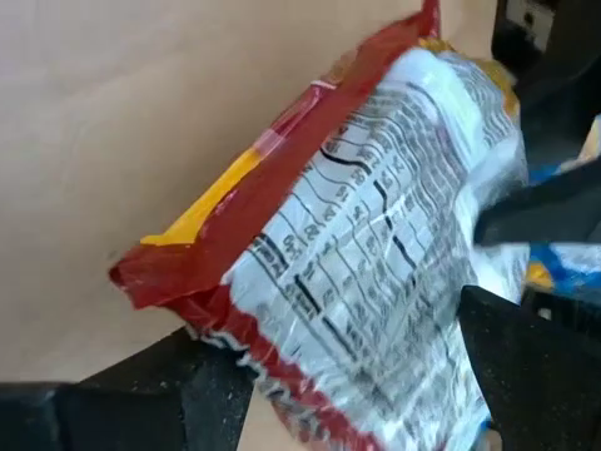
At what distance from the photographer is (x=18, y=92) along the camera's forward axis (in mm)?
97

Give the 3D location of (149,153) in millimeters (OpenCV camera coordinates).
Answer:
(-44, -21, 122)

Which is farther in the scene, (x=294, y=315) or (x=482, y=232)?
(x=482, y=232)

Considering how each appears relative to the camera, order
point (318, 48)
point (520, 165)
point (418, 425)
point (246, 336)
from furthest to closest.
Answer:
point (318, 48) → point (520, 165) → point (418, 425) → point (246, 336)

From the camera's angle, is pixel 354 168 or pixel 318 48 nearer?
pixel 354 168

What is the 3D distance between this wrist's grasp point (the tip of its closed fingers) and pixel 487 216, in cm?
4.5

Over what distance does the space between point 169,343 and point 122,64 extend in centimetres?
8.2

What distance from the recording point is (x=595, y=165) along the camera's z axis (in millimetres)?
110

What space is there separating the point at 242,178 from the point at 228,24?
0.084 meters

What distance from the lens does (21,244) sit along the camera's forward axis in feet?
0.328

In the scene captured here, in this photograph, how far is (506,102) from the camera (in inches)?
4.87

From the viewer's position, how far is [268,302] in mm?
70

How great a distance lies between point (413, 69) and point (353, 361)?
71mm

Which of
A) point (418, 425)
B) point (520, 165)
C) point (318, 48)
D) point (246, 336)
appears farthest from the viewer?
point (318, 48)

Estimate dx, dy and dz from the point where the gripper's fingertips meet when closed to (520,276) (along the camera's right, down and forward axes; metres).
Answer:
(0.058, -0.003, 0.025)

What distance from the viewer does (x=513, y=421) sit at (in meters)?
0.078

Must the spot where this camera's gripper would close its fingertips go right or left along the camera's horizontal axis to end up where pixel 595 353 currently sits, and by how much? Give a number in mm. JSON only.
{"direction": "right", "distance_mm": 33}

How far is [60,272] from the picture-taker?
0.107m

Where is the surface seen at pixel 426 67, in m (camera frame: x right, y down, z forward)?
(0.032, -0.040, 0.101)

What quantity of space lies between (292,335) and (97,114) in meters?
0.080

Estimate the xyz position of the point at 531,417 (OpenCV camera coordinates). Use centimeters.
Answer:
(4.3, 3.6, 7.2)

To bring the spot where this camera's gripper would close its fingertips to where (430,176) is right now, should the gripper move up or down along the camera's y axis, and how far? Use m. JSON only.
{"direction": "up", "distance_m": 0.032}

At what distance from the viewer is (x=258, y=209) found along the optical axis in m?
0.074

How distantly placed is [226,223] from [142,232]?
0.059m

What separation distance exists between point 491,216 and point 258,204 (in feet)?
0.243

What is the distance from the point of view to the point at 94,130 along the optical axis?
0.110 m

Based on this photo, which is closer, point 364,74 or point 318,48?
point 364,74
